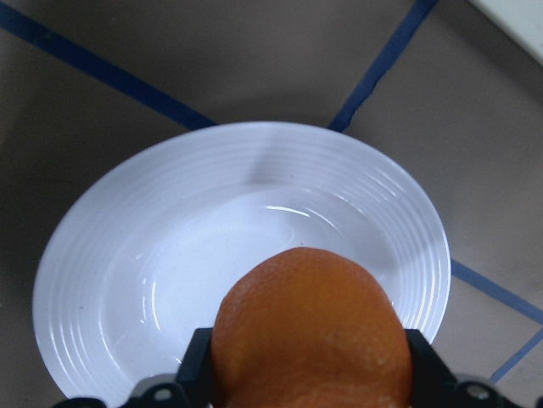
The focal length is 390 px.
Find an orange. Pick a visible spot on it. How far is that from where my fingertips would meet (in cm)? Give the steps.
Where the fingertips would meet: at (304, 346), depth ≈ 16.0 cm
Orange: at (310, 335), depth ≈ 12.3 cm
Forward = object depth − fingertip depth = 12.3 − 16.0 = -3.7 cm
Right of the fingertips ≈ -0.1 cm
Down from the fingertips ≈ -1.7 cm
Total distance = √(forward² + right² + down²) = √((-3.7)² + (-0.1)² + (-1.7)²) = 4.1 cm
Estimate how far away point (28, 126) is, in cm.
18.6
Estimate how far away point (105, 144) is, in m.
0.196
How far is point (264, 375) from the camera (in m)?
0.119
